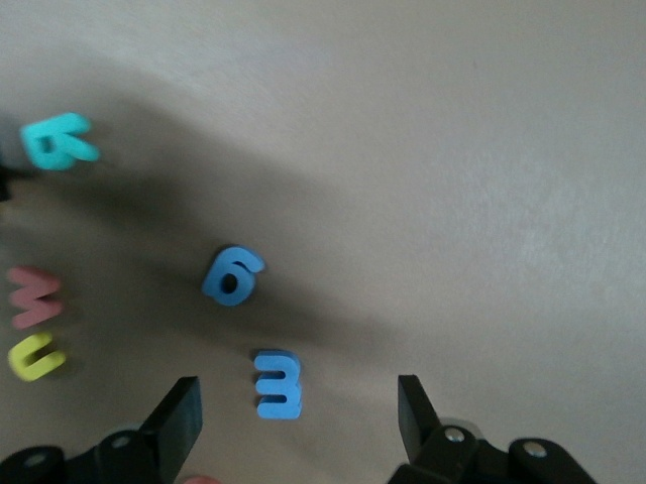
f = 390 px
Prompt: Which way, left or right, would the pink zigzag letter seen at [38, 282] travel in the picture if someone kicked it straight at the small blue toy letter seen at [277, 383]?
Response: right

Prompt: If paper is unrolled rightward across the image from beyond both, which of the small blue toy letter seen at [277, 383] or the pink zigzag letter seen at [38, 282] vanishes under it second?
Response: the small blue toy letter

